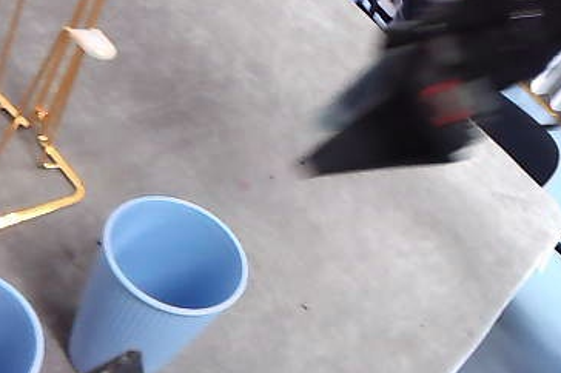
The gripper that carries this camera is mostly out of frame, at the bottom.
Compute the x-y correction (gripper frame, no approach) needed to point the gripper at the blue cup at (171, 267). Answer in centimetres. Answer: It's 13.1 cm left and 10.6 cm down in the gripper's frame.
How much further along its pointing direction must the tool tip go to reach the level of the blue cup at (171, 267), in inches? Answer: Something like 11.4 in.
